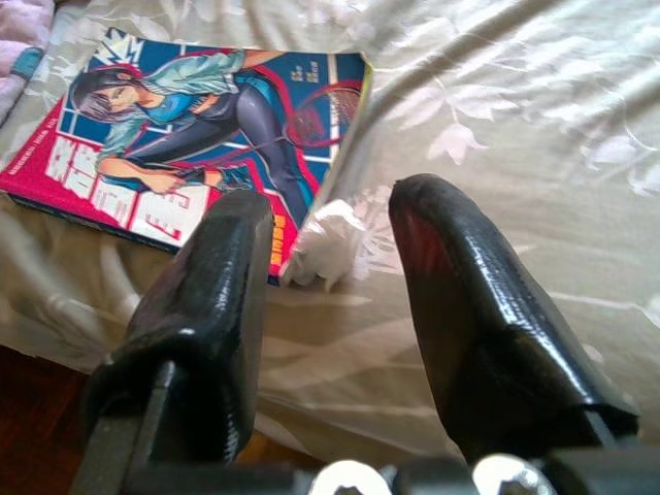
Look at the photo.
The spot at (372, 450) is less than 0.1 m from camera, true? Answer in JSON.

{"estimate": false}

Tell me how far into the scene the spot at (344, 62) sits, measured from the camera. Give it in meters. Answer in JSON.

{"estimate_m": 0.252}

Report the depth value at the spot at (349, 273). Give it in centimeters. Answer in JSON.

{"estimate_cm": 21.6}

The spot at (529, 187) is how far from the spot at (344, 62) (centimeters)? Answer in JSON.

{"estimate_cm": 13.1}

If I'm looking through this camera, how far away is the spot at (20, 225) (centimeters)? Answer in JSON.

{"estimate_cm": 25.6}

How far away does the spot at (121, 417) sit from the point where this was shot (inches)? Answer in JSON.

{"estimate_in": 2.4}

